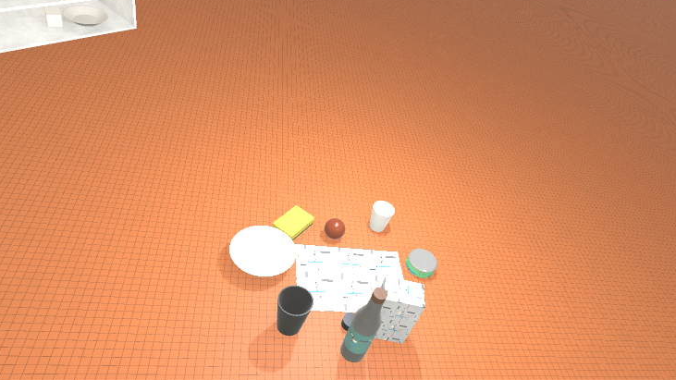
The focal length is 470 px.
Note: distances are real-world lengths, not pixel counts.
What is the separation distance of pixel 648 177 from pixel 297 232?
5.542 feet

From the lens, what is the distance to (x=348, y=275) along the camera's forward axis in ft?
4.13

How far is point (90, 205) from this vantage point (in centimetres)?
124.6

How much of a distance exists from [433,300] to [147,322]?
70.5 cm

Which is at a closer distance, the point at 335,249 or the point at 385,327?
the point at 385,327

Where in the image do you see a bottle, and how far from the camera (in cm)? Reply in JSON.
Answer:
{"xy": [363, 327], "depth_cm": 98.4}

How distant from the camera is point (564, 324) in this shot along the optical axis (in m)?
1.30

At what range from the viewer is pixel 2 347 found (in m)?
0.95

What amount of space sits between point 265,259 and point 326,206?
285 millimetres

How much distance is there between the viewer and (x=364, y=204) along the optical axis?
148.2 centimetres

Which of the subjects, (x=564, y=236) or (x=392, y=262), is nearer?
(x=392, y=262)

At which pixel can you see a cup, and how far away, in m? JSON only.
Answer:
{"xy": [293, 304], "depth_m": 1.107}

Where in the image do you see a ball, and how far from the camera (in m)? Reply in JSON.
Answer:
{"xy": [335, 228], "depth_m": 1.305}

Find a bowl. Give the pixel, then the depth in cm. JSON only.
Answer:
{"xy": [263, 251], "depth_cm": 125.3}

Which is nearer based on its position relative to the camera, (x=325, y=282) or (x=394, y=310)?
(x=394, y=310)

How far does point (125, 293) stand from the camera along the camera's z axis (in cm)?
108.4

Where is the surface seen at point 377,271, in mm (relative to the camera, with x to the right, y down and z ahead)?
(110, 225, 1292)

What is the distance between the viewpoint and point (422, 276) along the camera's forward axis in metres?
1.30

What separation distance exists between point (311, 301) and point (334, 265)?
224mm

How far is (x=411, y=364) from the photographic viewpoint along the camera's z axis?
1102 millimetres

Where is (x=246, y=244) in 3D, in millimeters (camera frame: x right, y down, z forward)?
(-238, 144, 1248)
